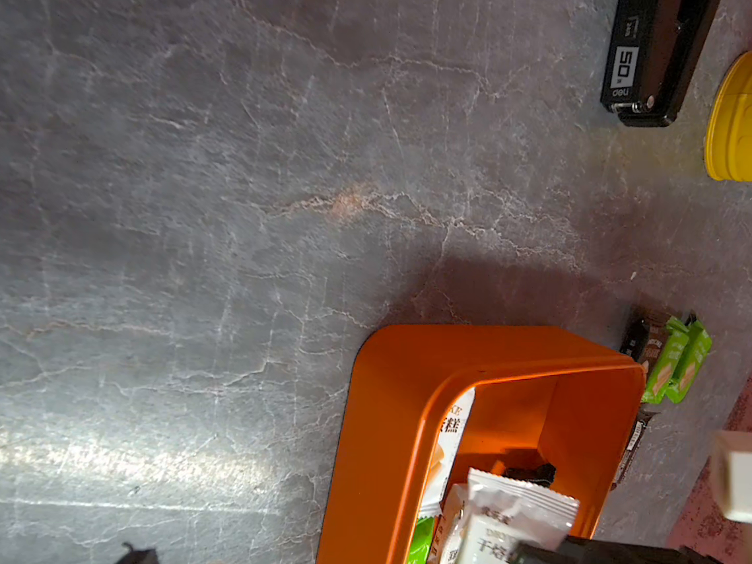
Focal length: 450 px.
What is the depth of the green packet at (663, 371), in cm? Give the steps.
Actual size: about 7.6 cm
Endpoints: (652, 403), (681, 322)
Apparent size = sqrt((681 - 652)^2 + (403 - 322)^2) = 86 px
Depth = focal length * actual size / apparent size = 450 * 7.6 / 86 = 39.8 cm
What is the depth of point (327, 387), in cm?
21.4
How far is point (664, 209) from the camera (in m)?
0.350
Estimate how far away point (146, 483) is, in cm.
17.7
